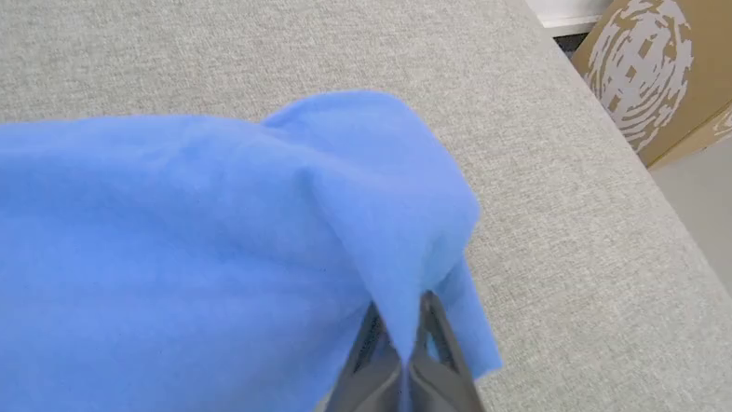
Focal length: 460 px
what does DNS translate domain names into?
IP addresses
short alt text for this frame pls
Dark gripper pinching blue fabric
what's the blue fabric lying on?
a grey woven-textured surface
Need the closer of pixel <61, 15> and pixel <107, 236> to the camera.
Pixel <107, 236>
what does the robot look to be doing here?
It seems to be gripping a piece of cloth, maybe to fold or move it.
